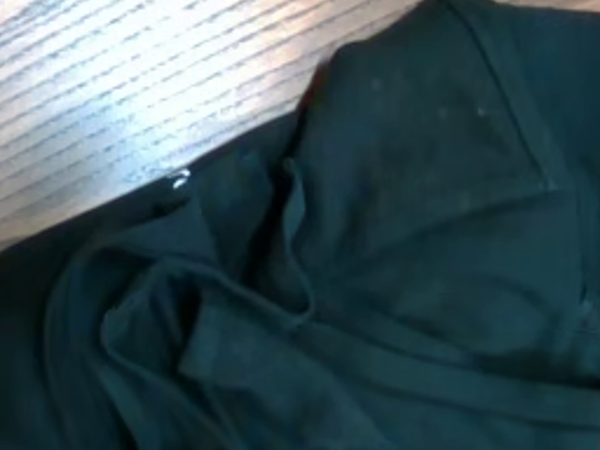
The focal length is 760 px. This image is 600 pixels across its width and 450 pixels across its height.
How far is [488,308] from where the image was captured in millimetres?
299

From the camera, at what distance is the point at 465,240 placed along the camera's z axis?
29.5 centimetres

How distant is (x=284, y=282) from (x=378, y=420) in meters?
0.061

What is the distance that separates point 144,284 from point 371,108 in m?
0.117

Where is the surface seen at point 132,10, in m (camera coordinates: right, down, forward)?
(-0.068, -0.087, 0.301)

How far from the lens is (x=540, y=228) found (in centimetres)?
29.6

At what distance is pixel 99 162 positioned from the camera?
300 millimetres

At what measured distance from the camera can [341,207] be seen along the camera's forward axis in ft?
0.980

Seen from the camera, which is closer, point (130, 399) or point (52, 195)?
point (130, 399)

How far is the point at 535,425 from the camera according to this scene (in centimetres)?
30.0

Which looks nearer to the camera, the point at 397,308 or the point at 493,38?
the point at 397,308

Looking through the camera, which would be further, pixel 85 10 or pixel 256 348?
pixel 85 10

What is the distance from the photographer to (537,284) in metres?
0.299

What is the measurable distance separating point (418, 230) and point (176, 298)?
0.094m

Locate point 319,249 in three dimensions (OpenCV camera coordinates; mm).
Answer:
(6, 9, 297)

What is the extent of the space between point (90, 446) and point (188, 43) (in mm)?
163

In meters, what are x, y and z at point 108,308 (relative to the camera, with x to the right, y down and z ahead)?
(-0.066, 0.029, 0.256)

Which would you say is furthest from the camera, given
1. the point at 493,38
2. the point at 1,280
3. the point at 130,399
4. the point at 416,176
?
the point at 493,38

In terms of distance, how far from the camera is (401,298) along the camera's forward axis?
29.6 centimetres

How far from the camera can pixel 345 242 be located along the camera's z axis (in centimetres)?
29.7

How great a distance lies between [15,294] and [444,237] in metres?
0.160

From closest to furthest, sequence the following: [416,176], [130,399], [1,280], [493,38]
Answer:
[130,399] < [1,280] < [416,176] < [493,38]
